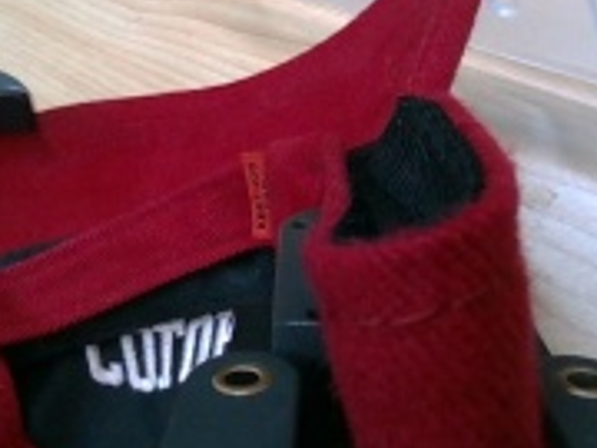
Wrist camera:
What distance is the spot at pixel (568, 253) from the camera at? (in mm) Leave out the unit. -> 219
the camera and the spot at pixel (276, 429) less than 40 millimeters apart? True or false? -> false
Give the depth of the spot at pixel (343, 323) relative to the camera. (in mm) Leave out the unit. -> 68
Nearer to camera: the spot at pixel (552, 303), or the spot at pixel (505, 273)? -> spot at pixel (505, 273)
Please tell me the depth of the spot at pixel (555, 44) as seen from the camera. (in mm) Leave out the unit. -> 235
